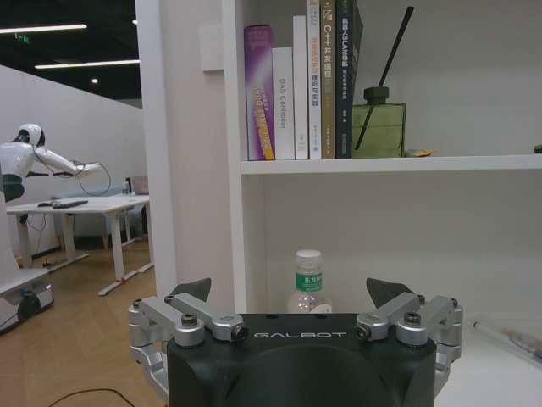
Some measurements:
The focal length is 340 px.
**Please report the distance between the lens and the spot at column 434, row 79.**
25.4 in.

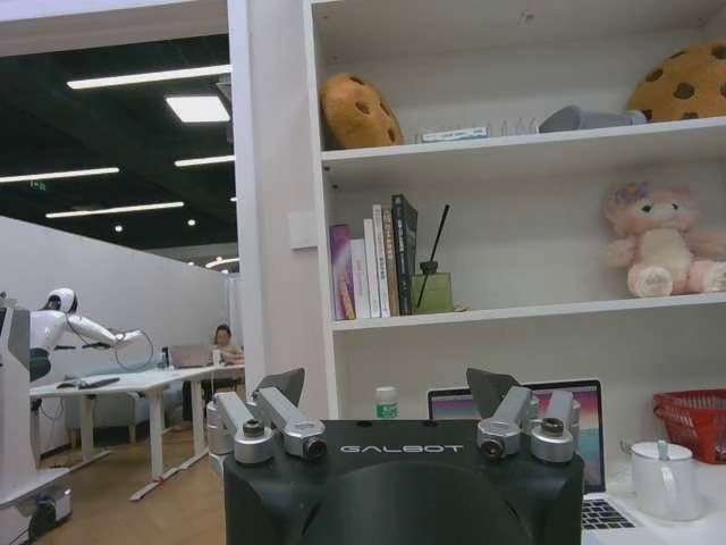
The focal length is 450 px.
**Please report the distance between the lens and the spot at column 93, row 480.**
130.7 in.

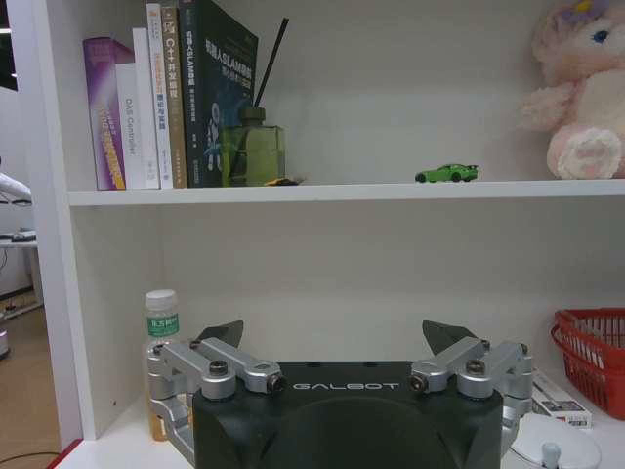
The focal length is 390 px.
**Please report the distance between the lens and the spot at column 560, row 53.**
22.2 in.

